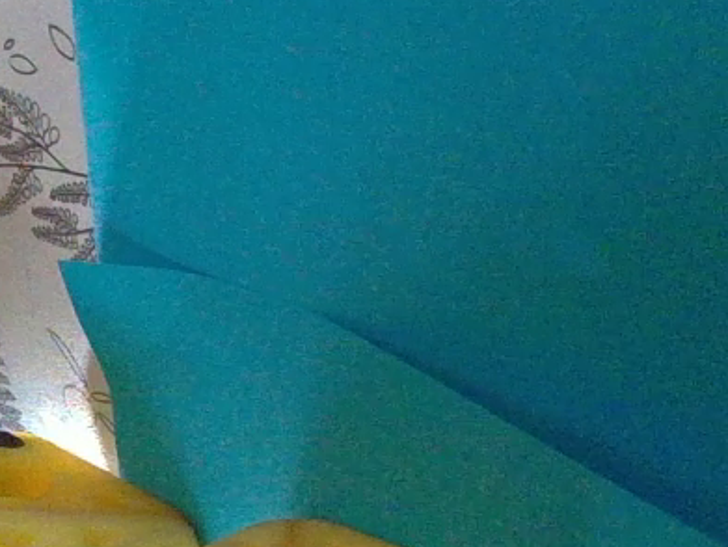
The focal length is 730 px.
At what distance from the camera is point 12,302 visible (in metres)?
0.116

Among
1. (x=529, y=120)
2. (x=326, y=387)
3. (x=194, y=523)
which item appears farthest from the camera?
(x=194, y=523)

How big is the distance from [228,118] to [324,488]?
0.143ft

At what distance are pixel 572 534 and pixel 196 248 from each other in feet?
0.165

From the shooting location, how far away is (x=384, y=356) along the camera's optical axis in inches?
2.91

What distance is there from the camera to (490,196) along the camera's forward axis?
6.3cm

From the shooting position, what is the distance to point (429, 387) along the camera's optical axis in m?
0.072

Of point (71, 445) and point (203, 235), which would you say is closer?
point (203, 235)

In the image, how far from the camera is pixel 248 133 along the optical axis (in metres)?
0.076

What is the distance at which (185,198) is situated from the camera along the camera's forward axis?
3.31 inches

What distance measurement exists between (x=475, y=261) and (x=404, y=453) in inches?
0.89

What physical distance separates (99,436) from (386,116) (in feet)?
0.253

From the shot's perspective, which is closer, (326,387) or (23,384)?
(326,387)

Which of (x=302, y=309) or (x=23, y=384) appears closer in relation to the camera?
(x=302, y=309)

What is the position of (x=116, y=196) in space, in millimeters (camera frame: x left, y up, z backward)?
(32, 10, -91)

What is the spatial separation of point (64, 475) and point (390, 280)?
6.9 centimetres

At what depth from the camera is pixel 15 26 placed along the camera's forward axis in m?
0.092

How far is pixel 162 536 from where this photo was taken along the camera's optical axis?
0.100 meters

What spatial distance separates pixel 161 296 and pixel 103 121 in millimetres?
23

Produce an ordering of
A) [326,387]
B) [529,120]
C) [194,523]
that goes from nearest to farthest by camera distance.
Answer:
[529,120]
[326,387]
[194,523]

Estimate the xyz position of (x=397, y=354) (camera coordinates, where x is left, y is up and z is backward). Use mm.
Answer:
(-3, -8, -74)

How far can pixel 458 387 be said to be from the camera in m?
0.071

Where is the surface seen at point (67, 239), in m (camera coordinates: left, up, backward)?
(0.043, 0.005, -0.101)
